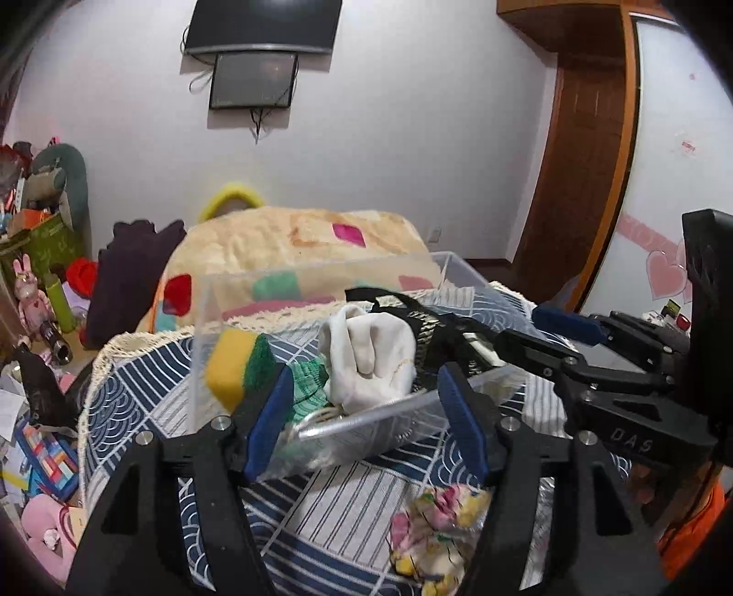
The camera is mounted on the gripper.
Pixel (336, 343) lies at roughly six inches from the camera.
Between pixel (258, 295) and pixel (347, 146), the one that comes first in depth is pixel (258, 295).
The distance from the camera to pixel (355, 218) comes out to thirty-two inches.
Of pixel (488, 67) and pixel (367, 443), the more remote from the camera is pixel (488, 67).
Seen from the camera, pixel (308, 302) lies at a depth of eleven inches.
